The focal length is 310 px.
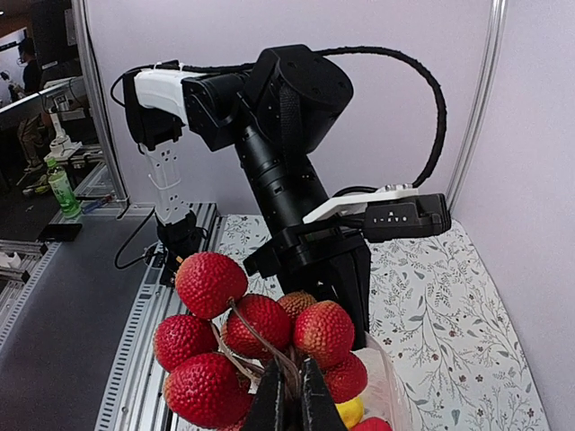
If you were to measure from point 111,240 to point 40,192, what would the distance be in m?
2.46

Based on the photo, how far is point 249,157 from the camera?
0.839ft

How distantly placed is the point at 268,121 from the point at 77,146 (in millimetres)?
1400

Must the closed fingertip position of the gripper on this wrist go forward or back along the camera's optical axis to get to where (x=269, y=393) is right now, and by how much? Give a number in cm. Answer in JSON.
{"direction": "back", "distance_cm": 2.2}

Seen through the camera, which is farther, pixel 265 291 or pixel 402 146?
pixel 402 146

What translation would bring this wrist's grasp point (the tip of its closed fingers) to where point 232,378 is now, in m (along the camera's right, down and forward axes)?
(-0.025, 0.017, 0.022)

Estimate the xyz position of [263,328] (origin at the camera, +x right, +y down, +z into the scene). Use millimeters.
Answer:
(-12, 52, 133)

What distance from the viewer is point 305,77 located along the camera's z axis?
189 mm

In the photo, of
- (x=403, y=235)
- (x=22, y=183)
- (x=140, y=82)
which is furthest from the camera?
(x=22, y=183)

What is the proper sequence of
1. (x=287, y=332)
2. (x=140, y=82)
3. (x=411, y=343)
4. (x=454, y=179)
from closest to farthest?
1. (x=287, y=332)
2. (x=140, y=82)
3. (x=411, y=343)
4. (x=454, y=179)

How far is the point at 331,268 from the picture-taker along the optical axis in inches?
8.23

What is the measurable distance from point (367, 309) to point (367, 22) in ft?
2.10

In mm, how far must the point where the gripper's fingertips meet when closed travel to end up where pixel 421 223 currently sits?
110

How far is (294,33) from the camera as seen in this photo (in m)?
0.61

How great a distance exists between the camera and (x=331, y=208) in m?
0.20

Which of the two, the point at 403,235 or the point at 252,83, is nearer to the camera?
the point at 403,235

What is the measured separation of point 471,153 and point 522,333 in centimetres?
50.9

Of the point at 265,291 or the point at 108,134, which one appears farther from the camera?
the point at 108,134

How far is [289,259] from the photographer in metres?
0.20

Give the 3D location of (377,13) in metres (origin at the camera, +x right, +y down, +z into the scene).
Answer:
(0.203, -0.458, 0.576)

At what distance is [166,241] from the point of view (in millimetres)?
630

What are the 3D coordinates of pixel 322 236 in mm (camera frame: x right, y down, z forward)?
(23, 16, 210)

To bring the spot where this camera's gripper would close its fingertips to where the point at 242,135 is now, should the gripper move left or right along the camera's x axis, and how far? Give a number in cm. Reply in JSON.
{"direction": "left", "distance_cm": 4.2}

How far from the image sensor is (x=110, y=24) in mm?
556

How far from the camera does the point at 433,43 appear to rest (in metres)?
0.61

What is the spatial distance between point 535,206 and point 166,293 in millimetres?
839

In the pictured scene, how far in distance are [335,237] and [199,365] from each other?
0.437 ft
